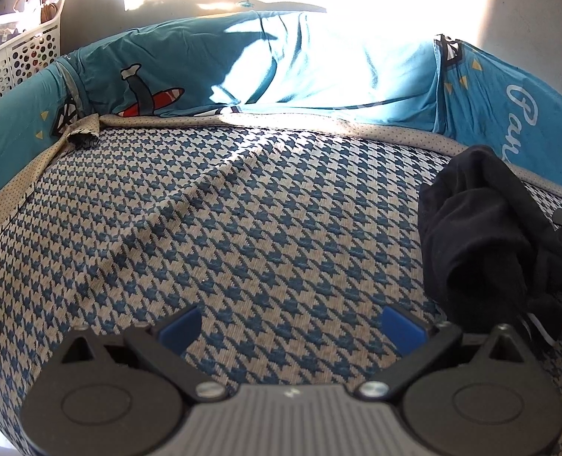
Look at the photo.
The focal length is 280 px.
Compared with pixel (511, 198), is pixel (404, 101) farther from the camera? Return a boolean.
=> True
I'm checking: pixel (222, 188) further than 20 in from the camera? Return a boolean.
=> False
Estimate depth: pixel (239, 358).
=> Pixel (239, 358) is at a depth of 7.5 in.
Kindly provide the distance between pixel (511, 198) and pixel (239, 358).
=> A straight line from pixel (511, 198) to pixel (239, 358) would be 10.2 in long.
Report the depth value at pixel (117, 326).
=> Pixel (117, 326) has a depth from the camera of 7.9 in.
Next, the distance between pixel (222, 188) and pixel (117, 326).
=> The distance separating pixel (222, 188) and pixel (117, 326) is roughly 7.2 in.
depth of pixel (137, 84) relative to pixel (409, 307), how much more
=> Seen from the camera, pixel (137, 84) lies further off than pixel (409, 307) by about 7.7 in.
